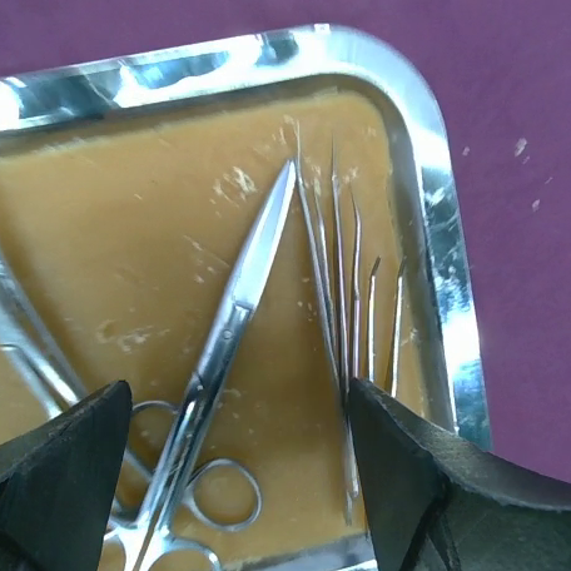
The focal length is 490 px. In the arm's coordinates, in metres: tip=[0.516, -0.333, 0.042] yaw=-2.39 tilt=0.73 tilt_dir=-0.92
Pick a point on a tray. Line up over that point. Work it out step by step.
Tray: pixel (302, 61)
Going straight down, the gripper lands at: (237, 370)
Gap right in the image ≈ 0.019 m
Gap up in the image ≈ 0.098 m
Image right, in the arm's axes = (cos(yaw), sin(yaw)) = (cos(-2.39), sin(-2.39)) = (-0.731, -0.683)
Image up, in the arm's axes = (-sin(yaw), cos(yaw)) = (0.683, -0.731)
Move = gap right * image right + gap up * image up = 0.019 * (-0.731, -0.683) + 0.098 * (0.683, -0.731) = (0.053, -0.085) m
Goal = tip + move = (0.516, -0.333) + (0.053, -0.085) = (0.569, -0.418) m
Length of the move = sqrt(0.053^2 + (-0.085)^2) = 0.100 m
Already lined up (within 0.02 m)? 0.100 >= 0.02, so no
